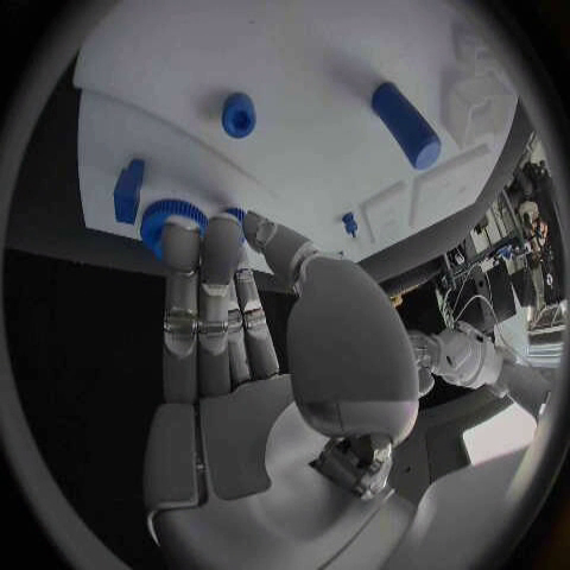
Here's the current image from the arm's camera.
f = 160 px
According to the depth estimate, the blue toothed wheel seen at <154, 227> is ten centimetres from the camera.
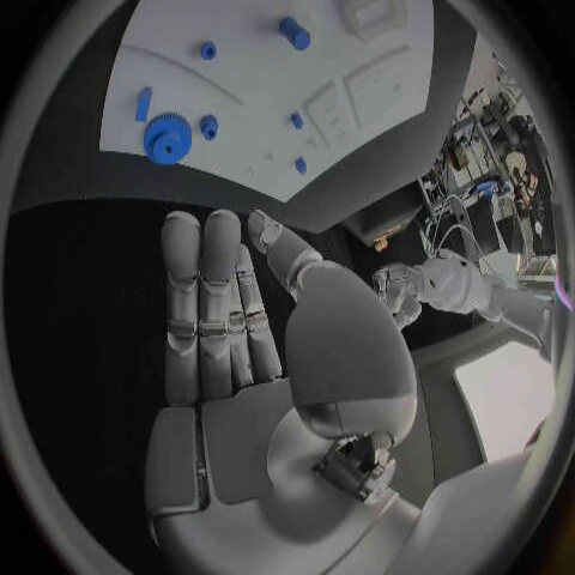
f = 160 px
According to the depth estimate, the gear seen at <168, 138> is twelve centimetres from the camera.
